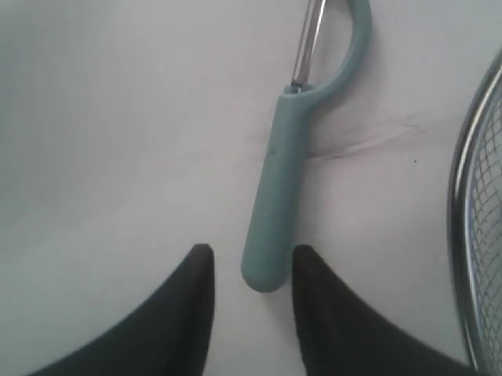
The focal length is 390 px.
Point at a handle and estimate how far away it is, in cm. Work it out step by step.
Pixel: (265, 265)
Edges: (261, 292), (294, 95)
Size in the image = sqrt((294 - 261)^2 + (292 - 95)^2) = 200 px
Physical size: about 9.5 cm
Distance from the camera = focal length * physical size / size in the image = 390 * 9.5 / 200 = 18.5 cm
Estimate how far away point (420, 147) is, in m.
0.184
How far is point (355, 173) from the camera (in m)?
0.191
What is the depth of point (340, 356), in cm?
6.5
